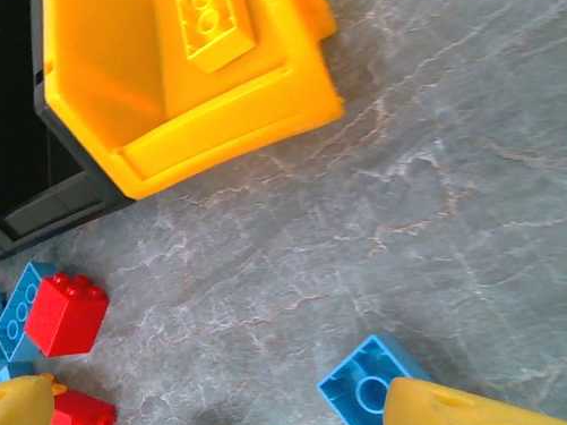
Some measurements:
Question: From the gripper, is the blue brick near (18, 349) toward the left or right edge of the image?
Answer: Left.

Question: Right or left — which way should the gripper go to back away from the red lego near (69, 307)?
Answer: Right.

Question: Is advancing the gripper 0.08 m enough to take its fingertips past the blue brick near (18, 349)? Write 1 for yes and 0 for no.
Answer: 0

